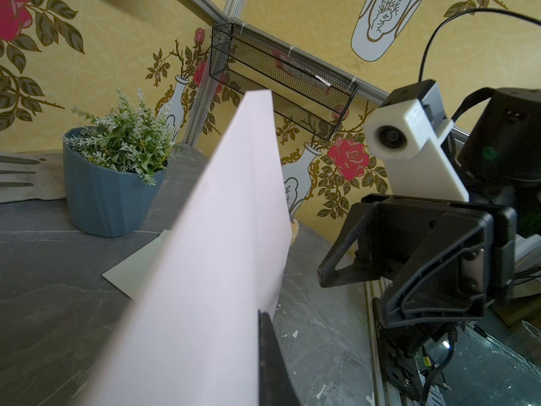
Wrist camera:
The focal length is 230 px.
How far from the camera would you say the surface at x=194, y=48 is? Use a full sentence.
From the lens, the surface at x=194, y=48 is about 67.7 cm away.
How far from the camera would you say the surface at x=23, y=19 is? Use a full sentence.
From the lens, the surface at x=23, y=19 is about 32.4 cm away.
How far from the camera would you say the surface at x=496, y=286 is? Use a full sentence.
From the lens, the surface at x=496, y=286 is about 15.8 cm away.
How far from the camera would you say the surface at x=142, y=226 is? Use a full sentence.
From the lens, the surface at x=142, y=226 is about 38.9 cm away.
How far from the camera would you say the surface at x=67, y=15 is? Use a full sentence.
From the lens, the surface at x=67, y=15 is about 37.1 cm away.
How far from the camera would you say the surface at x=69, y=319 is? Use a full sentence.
From the lens, the surface at x=69, y=319 is about 23.1 cm away.
